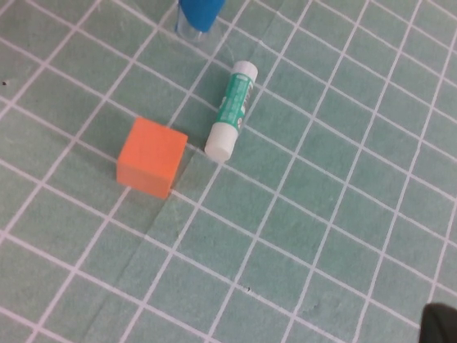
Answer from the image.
width (the orange cube seen at (154, 147)): 3.6 cm.
the orange cube seen at (154, 147) observed depth: 32.6 cm.
distance the glue stick seen at (219, 145) to the orange cube seen at (154, 147): 5.5 cm.
estimated width of the glue stick seen at (219, 145): 1.9 cm.
